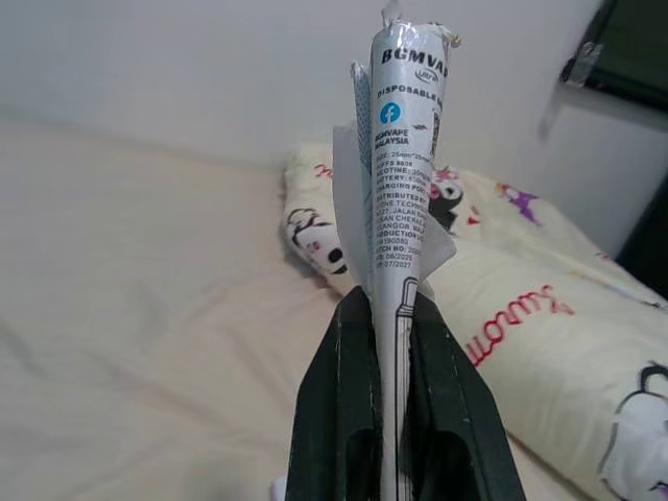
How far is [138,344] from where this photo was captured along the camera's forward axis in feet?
1.222

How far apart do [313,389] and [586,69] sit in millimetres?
1074

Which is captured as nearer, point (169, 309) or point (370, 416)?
point (370, 416)

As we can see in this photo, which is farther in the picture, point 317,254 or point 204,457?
point 317,254

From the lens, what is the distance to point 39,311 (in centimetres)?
37.7

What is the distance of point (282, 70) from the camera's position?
82.2 centimetres

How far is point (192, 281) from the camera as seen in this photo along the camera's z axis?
479 mm

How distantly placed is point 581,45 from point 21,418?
1.100 metres

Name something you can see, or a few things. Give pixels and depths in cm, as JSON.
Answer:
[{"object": "upright silver wrapper", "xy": [404, 157], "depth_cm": 8.9}]

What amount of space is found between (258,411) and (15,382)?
0.589ft

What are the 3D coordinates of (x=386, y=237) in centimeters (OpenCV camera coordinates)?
(1.1, -0.2, 8.4)

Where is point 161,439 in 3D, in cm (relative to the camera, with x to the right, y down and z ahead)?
(-12.3, 13.8, 29.9)

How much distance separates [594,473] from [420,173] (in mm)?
367

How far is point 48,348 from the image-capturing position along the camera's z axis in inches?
13.54

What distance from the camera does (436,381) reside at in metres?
0.070

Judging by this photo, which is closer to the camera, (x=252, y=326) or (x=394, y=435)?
(x=394, y=435)

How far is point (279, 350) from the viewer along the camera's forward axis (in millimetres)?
412

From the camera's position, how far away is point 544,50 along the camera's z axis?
2.884 feet
